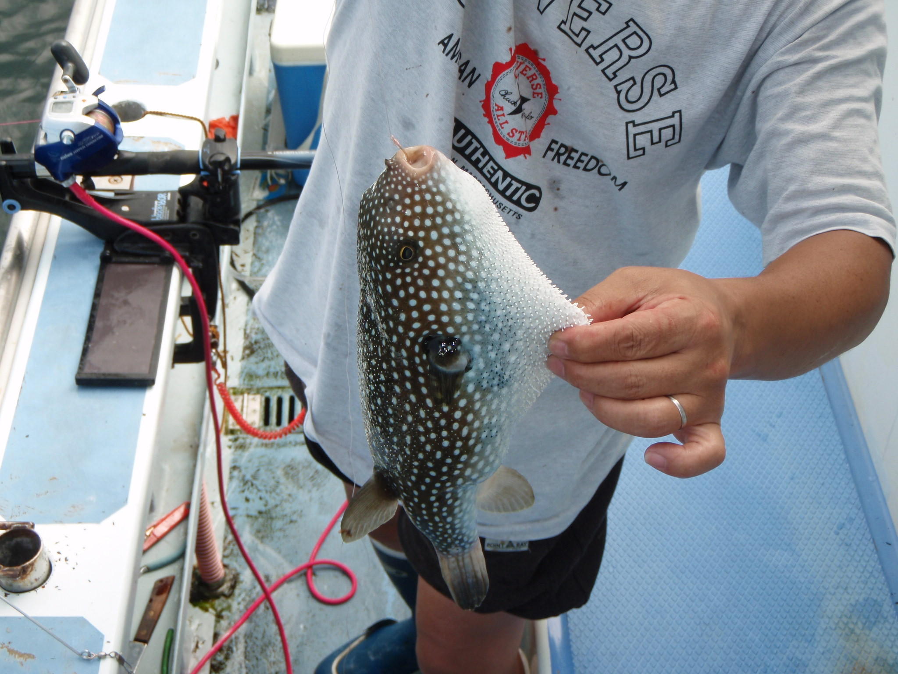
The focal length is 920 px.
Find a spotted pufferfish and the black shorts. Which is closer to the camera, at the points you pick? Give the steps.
Spotted pufferfish: pixel (445, 360), depth ≈ 65.4 cm
Black shorts: pixel (515, 571), depth ≈ 91.2 cm
Comparison: 65.4 < 91.2
Closer: spotted pufferfish
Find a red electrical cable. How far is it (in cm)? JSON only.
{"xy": [251, 428], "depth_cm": 126.1}
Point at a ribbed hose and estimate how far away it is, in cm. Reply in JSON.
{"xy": [208, 545], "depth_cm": 124.7}
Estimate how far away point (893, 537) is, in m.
1.232
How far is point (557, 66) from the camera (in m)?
0.698
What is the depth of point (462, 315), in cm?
65.2
